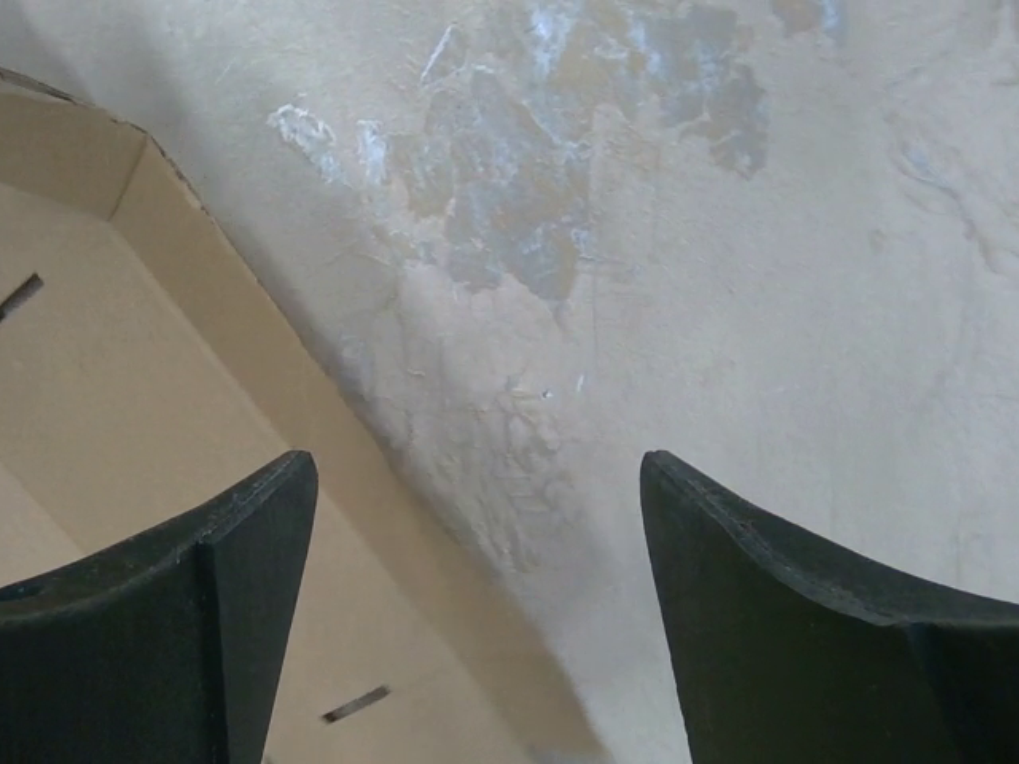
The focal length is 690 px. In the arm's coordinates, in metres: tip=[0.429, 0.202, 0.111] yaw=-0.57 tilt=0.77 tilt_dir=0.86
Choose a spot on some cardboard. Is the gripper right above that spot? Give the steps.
Cardboard: at (5, 223)
Going straight down, the gripper lands at: (441, 396)
Error right in the picture: about -0.140 m
Error up in the picture: about 0.059 m
Picture right, in the arm's axes = (cos(yaw), sin(yaw)) = (cos(-0.57), sin(-0.57)) = (0.842, -0.540)
Picture up, in the arm's axes = (-sin(yaw), cos(yaw)) = (0.540, 0.842)
Move = error right * picture right + error up * picture up = -0.140 * (0.842, -0.540) + 0.059 * (0.540, 0.842) = (-0.086, 0.125) m
Target = tip + move = (0.429, 0.202) + (-0.086, 0.125) = (0.343, 0.327) m
Distance to move = sqrt((-0.086)^2 + 0.125^2) = 0.152 m
Lined up (within 0.02 m)? 0.152 >= 0.02, so no
